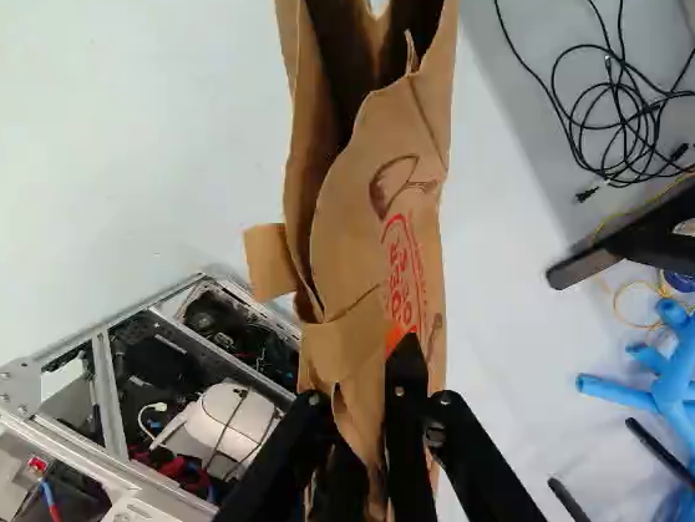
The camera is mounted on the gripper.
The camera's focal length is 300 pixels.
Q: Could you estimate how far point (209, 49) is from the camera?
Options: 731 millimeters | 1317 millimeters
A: 731 millimeters
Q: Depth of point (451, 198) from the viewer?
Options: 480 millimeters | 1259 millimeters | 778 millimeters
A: 778 millimeters
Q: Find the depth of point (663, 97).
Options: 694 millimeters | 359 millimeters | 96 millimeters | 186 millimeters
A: 694 millimeters
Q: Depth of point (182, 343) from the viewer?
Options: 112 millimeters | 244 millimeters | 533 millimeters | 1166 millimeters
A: 533 millimeters
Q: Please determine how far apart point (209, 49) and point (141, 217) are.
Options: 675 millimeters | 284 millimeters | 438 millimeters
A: 438 millimeters
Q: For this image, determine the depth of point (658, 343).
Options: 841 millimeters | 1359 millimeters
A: 841 millimeters
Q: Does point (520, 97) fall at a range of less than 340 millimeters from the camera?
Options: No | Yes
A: No
